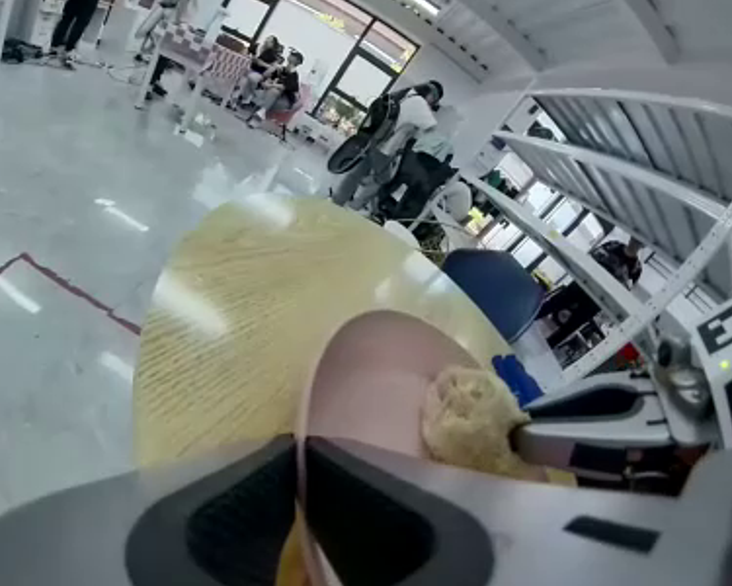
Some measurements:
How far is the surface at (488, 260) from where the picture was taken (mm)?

1291 mm

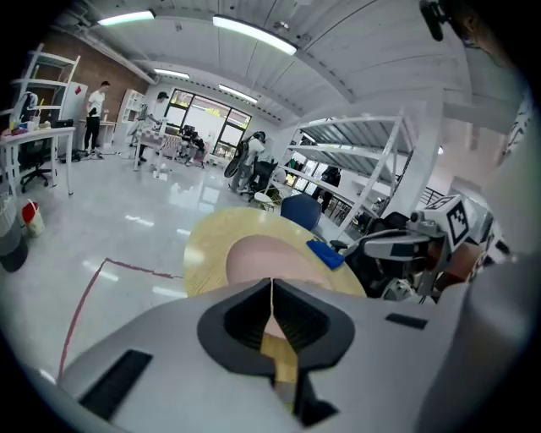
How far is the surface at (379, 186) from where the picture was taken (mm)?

5699 mm

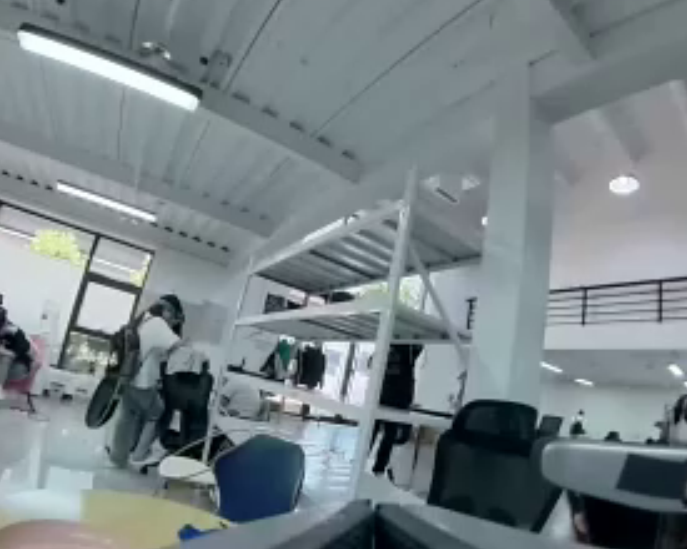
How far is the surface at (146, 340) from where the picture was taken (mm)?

2926 mm

